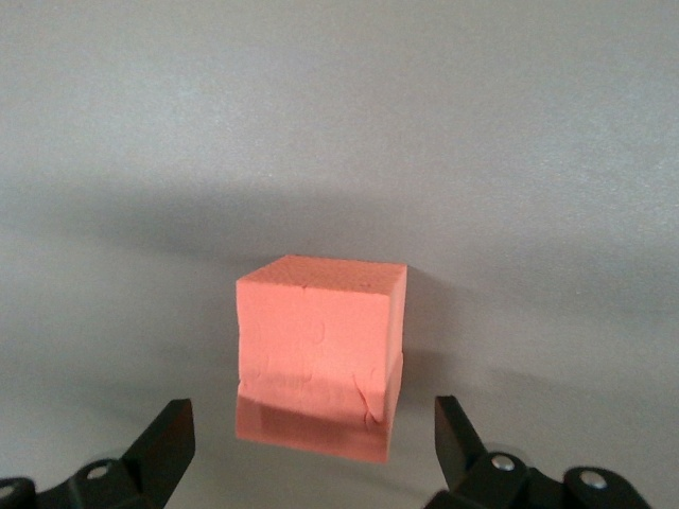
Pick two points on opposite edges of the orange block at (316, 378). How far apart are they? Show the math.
Actual size: about 7.8 cm
Edge pixels: (313, 450), (322, 259)
Apparent size = sqrt((322 - 313)^2 + (450 - 259)^2) = 191 px
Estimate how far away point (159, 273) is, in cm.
22.0
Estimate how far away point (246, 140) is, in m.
0.199
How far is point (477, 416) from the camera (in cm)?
19.5
